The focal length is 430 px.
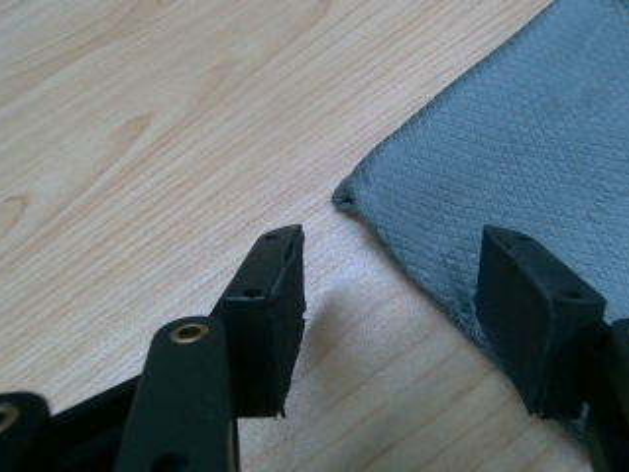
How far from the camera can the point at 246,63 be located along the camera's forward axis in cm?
16.4

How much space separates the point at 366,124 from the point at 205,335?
96 mm

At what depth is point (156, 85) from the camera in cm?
16.9

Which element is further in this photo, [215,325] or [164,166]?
[164,166]

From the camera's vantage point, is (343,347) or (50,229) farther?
(50,229)

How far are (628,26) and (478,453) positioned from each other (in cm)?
14.5

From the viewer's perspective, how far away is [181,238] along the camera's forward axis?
0.14 m

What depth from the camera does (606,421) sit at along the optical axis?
61mm

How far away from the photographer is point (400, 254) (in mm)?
116

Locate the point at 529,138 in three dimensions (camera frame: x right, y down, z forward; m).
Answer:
(0.065, -0.029, 0.123)

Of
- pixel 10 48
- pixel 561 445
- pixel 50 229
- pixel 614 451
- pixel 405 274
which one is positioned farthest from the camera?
pixel 10 48

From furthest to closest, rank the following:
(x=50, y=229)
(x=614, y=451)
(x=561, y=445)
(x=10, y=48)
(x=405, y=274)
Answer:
(x=10, y=48) → (x=50, y=229) → (x=405, y=274) → (x=561, y=445) → (x=614, y=451)

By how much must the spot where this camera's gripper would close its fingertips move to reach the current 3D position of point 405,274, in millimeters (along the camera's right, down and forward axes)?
(6, 3, 3)

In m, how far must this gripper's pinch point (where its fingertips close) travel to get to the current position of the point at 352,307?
0.01

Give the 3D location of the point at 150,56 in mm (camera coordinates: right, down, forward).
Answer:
(-66, -73, 177)

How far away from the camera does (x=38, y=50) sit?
0.19 m

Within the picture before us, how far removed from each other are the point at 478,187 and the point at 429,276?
0.03 metres

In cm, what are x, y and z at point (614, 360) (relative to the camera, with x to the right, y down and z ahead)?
(4.4, 1.8, 5.9)

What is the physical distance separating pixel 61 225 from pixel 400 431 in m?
0.12

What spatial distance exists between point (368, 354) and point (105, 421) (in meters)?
0.06

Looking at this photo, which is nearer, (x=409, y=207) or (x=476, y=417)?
(x=476, y=417)

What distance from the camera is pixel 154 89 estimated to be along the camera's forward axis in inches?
6.61

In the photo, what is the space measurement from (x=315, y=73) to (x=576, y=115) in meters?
0.09

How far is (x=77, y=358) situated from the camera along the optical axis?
12.6 centimetres

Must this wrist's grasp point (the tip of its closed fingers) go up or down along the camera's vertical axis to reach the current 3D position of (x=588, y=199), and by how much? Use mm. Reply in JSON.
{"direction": "up", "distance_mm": 18}

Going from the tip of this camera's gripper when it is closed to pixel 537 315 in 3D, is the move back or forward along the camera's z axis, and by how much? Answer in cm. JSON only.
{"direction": "back", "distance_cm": 4.4}

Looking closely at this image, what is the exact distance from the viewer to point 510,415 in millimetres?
96
